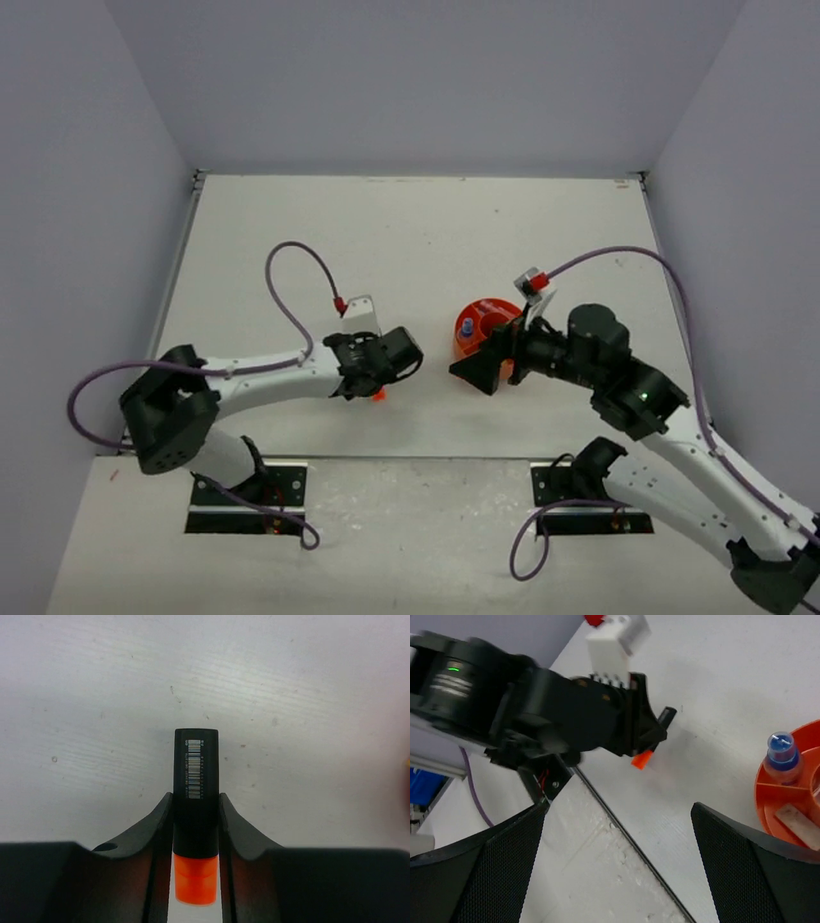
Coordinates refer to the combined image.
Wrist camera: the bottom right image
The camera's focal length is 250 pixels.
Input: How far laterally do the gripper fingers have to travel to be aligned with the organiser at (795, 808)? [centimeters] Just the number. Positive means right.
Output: 18.2
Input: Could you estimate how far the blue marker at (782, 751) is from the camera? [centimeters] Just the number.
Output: 19.2
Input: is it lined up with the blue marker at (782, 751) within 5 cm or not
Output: no
